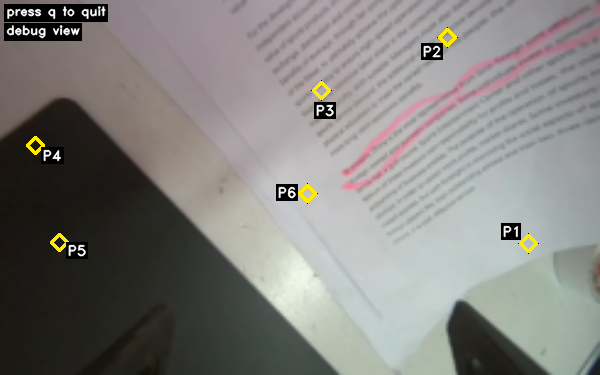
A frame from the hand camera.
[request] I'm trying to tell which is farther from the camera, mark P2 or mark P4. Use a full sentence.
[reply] Between mark P2 and mark P4, the greater distance from the camera belongs to mark P2.
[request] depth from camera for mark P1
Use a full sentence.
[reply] Relative to the camera, mark P1 sits at a depth of 8.8 inches.
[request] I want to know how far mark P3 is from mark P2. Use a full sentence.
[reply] As the crow flies, mark P3 to mark P2 is 3.3 inches.
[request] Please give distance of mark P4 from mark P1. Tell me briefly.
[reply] Straight-line distance, mark P4 to mark P1: 12.6 inches.
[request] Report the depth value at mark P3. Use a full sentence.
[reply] In this image, the depth of mark P3 is roughly 5.9 inches.
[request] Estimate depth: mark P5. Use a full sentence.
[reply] The depth of mark P5 is 5.0 inches.
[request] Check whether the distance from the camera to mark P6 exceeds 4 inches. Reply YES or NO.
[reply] YES
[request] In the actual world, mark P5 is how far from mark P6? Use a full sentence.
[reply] The distance from mark P5 to mark P6 is 4.6 inches.
